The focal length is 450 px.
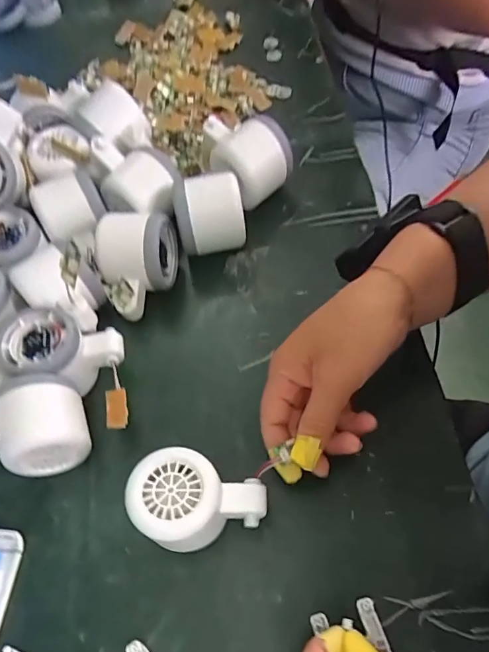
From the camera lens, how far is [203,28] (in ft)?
2.07

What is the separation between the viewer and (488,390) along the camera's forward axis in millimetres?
1054

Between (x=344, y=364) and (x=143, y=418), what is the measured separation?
0.16 metres

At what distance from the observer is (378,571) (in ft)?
0.85

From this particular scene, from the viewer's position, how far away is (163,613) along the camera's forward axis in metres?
0.25

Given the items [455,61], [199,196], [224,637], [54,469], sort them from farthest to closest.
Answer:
[455,61] → [199,196] → [54,469] → [224,637]

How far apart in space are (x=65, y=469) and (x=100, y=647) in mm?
126

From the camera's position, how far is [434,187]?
79.1 centimetres

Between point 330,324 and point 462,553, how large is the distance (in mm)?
168

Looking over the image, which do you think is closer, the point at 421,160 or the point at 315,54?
the point at 315,54

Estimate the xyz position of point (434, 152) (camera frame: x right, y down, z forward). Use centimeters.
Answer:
(27.6, -23.1, 73.8)

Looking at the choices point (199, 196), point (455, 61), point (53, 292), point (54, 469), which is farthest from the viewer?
point (455, 61)

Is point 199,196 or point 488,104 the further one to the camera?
point 488,104

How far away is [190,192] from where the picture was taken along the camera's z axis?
0.40 m

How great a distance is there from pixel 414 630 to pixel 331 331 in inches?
7.47

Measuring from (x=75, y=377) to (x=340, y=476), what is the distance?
20.6 cm

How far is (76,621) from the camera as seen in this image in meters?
0.25

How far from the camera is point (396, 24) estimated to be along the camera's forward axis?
2.210ft

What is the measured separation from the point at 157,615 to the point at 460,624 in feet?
0.62

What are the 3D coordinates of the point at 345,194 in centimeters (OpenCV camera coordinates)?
(9.3, -10.9, 45.9)

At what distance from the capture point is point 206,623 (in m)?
0.24

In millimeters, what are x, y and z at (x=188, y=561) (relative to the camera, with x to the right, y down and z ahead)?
(-37, 158, 269)

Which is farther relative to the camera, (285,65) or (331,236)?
(285,65)
